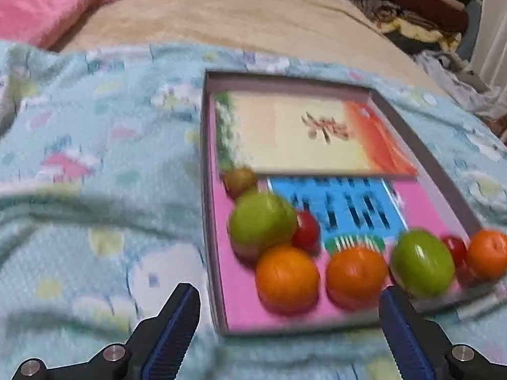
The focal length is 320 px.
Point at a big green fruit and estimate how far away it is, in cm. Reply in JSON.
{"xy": [263, 218], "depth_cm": 17.9}
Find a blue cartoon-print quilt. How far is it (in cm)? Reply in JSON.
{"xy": [47, 225], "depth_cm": 17.9}
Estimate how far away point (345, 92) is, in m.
0.389
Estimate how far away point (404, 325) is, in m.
0.087
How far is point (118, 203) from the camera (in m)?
0.191
